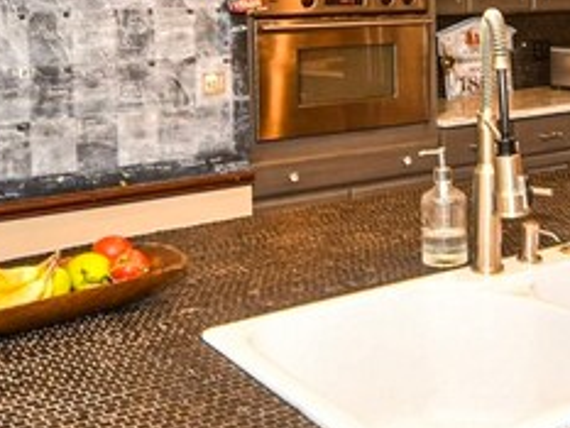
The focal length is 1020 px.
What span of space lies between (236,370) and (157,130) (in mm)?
2131

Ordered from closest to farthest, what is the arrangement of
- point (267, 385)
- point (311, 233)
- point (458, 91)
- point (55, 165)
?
point (267, 385) < point (311, 233) < point (55, 165) < point (458, 91)

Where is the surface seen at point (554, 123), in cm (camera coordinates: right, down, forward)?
(120, -40, 443)

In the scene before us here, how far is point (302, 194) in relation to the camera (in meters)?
3.77

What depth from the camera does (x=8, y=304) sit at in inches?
61.6

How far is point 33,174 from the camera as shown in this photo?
325cm

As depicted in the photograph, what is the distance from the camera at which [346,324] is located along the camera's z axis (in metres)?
1.58

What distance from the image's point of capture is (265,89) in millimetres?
3615

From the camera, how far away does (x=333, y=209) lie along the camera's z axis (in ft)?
7.77

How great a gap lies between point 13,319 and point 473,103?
346 cm

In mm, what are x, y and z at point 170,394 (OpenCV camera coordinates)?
(-137, 221, 1291)

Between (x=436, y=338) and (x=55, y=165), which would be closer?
(x=436, y=338)

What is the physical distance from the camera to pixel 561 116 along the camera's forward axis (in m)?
4.46

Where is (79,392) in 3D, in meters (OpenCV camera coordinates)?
(-0.25, 0.22, 1.33)

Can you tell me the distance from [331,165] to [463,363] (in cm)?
221

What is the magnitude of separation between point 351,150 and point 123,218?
35.8 inches

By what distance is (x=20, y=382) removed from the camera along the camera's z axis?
1.38m

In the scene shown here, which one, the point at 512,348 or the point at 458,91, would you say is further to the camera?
the point at 458,91

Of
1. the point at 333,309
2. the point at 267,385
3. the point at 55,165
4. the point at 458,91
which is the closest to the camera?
the point at 267,385

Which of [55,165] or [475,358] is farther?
[55,165]

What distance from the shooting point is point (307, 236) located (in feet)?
6.92

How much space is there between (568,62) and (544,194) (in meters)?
2.93

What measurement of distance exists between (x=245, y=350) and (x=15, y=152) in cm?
199
